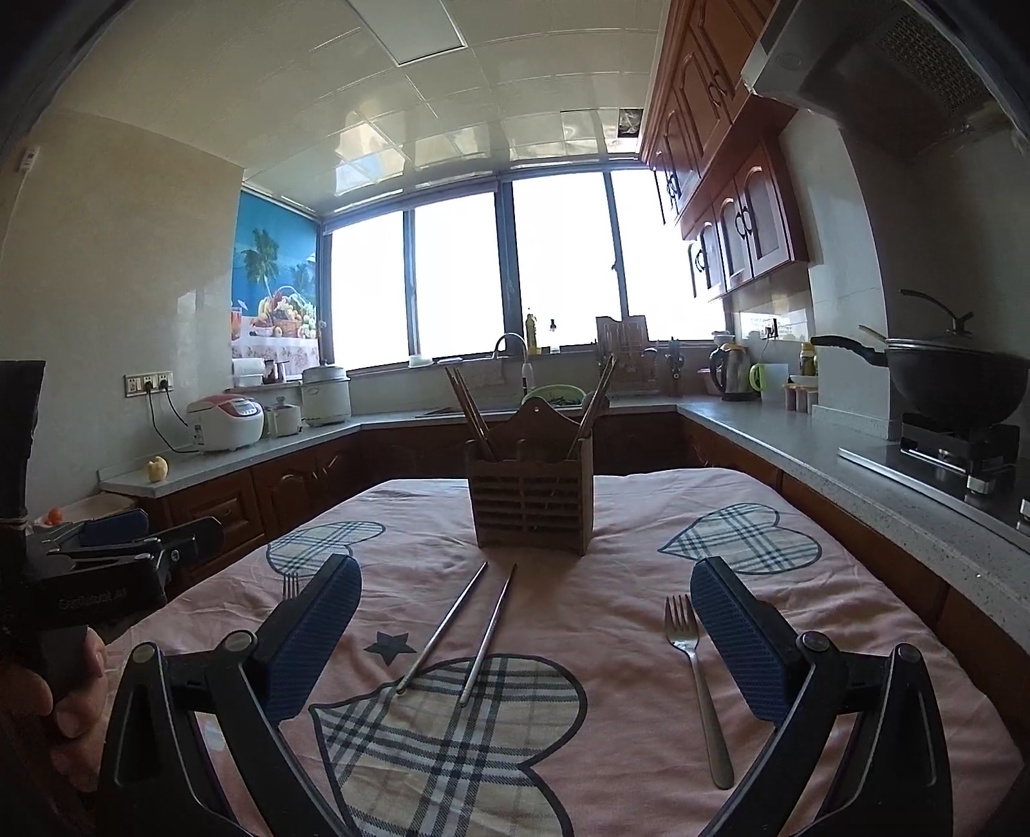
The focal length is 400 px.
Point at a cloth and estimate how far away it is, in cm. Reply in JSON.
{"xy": [577, 733], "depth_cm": 18.9}
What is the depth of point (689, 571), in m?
0.361
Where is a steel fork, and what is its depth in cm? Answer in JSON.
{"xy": [681, 626], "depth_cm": 27.6}
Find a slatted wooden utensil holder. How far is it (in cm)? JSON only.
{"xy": [534, 498], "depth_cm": 44.2}
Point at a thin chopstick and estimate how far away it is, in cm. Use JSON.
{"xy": [470, 585], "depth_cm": 37.6}
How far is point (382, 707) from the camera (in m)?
0.212
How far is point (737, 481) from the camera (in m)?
0.597
